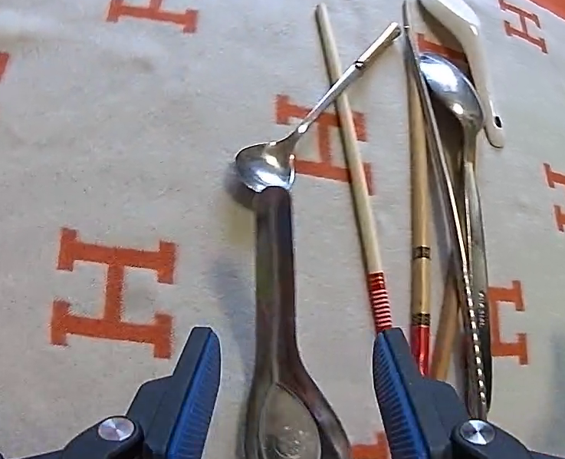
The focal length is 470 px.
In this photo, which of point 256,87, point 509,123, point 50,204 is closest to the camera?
point 50,204

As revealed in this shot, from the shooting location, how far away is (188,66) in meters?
0.20

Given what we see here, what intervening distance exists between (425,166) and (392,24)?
90 mm

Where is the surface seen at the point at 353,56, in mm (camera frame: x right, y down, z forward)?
(38, -92, 237)

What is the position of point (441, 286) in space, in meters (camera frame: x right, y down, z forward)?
(0.073, 0.027, 0.208)

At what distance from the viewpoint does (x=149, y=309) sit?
16.8 centimetres

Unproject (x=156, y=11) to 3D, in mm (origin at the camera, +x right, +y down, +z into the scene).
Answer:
(-63, -108, 210)

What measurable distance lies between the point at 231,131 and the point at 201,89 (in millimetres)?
25

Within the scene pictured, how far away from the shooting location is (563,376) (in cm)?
21.5

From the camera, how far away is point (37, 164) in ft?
0.56

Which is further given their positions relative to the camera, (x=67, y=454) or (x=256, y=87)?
(x=256, y=87)

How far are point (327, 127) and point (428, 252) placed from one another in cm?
7.4

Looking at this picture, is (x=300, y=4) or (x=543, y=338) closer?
(x=543, y=338)

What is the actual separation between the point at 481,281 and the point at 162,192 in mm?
150

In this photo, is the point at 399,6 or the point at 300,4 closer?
the point at 300,4

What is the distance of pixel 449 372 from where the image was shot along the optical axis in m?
0.20

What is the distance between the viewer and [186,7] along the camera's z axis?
8.49 inches

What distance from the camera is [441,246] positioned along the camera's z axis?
0.21m

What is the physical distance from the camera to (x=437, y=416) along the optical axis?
0.08 metres

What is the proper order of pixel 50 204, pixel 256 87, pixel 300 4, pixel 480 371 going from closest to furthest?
pixel 50 204 < pixel 480 371 < pixel 256 87 < pixel 300 4

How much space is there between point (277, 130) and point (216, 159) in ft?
0.10

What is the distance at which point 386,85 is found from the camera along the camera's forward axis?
237mm

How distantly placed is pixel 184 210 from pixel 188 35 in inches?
3.53
